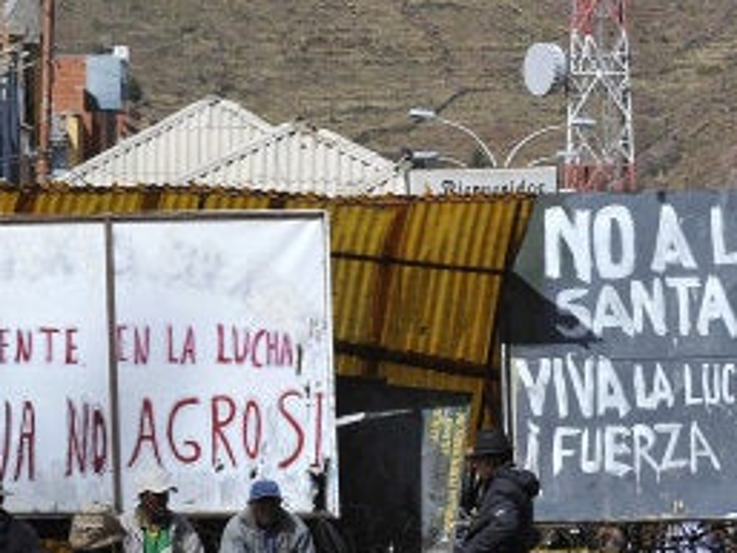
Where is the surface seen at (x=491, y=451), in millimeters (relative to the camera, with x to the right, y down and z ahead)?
(631, 896, 20092)

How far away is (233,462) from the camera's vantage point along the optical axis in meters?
21.8

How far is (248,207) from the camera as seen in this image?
915 inches

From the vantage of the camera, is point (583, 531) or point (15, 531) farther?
point (583, 531)

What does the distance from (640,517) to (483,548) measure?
3.12m

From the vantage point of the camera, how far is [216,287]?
71.3ft

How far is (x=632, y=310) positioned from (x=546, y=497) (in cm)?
122

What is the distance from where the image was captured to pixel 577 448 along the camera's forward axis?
2313 centimetres

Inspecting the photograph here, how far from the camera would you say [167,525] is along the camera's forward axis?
2103cm

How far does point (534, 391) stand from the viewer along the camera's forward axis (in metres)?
23.0

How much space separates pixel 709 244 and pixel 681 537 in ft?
6.80

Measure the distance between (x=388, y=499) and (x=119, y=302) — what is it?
227 centimetres

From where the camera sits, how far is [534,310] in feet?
75.5

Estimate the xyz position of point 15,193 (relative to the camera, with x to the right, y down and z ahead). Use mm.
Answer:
(-2102, -495, 23214)

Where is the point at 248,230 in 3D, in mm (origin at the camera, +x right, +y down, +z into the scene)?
(-670, -255, 21728)

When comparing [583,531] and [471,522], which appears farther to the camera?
[583,531]

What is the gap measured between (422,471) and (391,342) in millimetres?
788

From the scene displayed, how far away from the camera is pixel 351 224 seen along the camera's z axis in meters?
23.3

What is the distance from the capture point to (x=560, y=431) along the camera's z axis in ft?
75.8

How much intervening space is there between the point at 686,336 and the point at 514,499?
324cm
